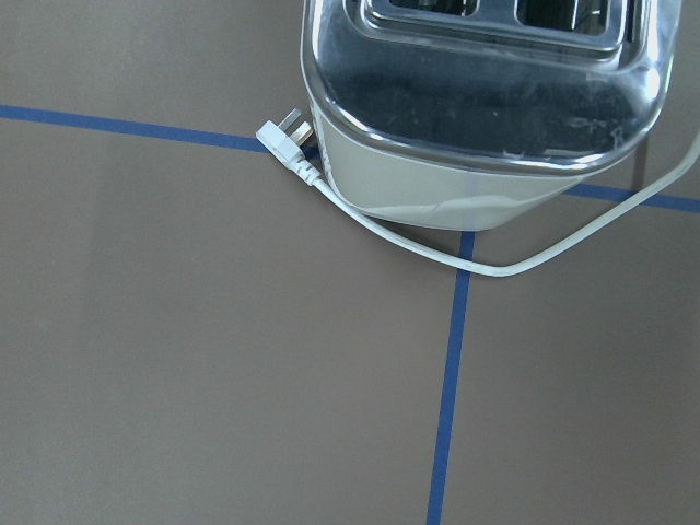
The spot at x=23, y=77 appears at a camera distance of 397 millimetres.
The camera is separated from the spot at x=363, y=213 by 366 millimetres.
Between the spot at x=432, y=73 and the spot at x=483, y=365, the object deeper in the scene is the spot at x=483, y=365.
Out of the spot at x=480, y=299 and the spot at x=431, y=123, closest to the camera is the spot at x=431, y=123.
The camera is separated from the spot at x=653, y=152 by 388 millimetres.
